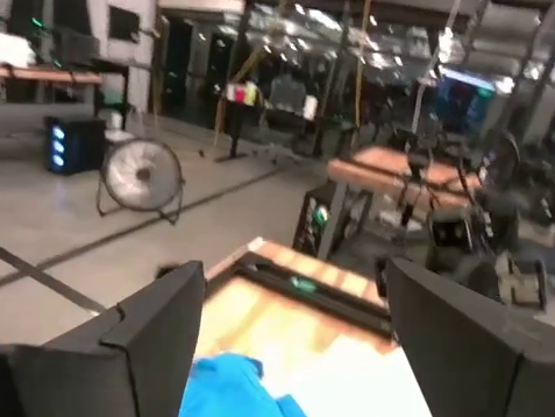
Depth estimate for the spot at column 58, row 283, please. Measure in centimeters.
185.6 centimeters
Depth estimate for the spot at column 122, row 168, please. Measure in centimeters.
273.3 centimeters
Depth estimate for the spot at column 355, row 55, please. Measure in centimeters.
456.4 centimeters
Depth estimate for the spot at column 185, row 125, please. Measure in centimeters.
534.2 centimeters
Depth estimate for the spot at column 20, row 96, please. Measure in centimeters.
312.7 centimeters
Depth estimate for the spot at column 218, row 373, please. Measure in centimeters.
39.7 centimeters
